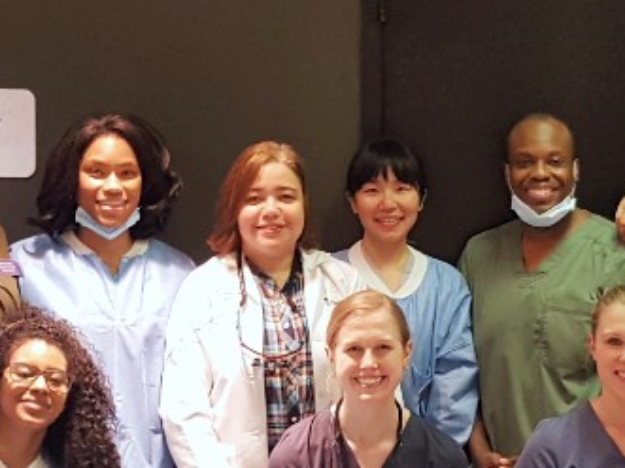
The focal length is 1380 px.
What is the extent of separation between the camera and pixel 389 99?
3.65m

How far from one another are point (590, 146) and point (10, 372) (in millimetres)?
1643

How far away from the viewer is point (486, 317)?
3.29m

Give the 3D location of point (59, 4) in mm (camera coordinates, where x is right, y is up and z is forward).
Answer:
(-665, 604, 3721)

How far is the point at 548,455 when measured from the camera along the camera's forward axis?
2709mm

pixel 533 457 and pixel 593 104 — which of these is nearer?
pixel 533 457

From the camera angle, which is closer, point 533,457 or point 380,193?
point 533,457

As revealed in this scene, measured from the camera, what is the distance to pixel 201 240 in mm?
3720

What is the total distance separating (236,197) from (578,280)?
829mm

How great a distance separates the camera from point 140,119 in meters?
3.50

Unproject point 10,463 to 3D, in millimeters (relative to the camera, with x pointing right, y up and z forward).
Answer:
(-604, -461, 2780)

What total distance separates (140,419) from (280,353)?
378 millimetres

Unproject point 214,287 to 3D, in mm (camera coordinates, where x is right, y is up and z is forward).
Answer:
(-227, -126, 3226)

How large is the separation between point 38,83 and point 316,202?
801 mm

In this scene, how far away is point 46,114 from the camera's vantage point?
3.73 m

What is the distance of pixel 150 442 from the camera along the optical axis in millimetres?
3261

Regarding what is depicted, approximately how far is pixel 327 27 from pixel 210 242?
2.41ft

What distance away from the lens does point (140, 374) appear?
3.26m

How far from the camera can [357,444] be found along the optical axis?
277 centimetres

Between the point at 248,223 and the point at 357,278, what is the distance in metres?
0.30
